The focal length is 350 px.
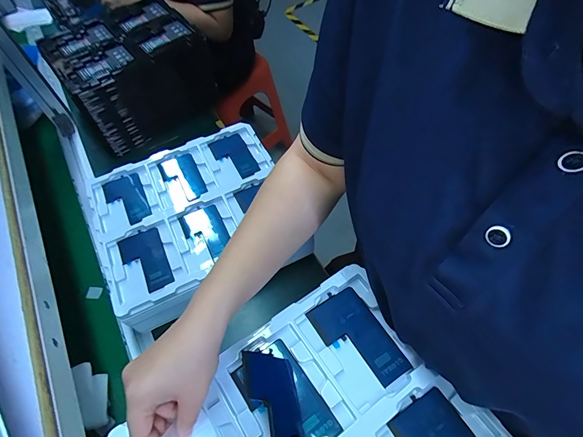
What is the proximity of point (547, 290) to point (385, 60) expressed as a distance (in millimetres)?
158

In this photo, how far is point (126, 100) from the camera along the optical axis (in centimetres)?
67.4

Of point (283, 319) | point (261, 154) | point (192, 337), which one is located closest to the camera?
point (192, 337)

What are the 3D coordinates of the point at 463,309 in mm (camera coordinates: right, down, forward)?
(104, 55, 210)

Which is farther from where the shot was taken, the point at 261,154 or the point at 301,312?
the point at 261,154

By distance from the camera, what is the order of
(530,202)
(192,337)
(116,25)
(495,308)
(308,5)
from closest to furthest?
(530,202)
(495,308)
(192,337)
(116,25)
(308,5)

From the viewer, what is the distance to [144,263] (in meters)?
0.55

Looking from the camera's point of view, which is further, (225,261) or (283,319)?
(283,319)

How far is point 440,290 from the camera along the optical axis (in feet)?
0.73

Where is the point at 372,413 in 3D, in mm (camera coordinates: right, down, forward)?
(80, 192, 342)

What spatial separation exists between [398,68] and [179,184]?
1.607 ft

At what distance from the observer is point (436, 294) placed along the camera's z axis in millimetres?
225

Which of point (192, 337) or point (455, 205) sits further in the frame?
point (192, 337)

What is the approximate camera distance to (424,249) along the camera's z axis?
0.22 meters

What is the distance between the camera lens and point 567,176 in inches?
6.15

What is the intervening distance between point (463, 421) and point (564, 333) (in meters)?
0.23

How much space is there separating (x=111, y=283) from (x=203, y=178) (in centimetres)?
22.8

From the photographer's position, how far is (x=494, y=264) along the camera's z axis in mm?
190

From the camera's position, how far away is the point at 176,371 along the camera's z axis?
0.30 m

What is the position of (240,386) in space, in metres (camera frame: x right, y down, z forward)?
(-0.054, 0.178, 0.368)

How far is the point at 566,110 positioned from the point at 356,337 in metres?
0.31

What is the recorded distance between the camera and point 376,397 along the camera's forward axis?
35.5 centimetres

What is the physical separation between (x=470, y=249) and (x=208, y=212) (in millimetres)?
460
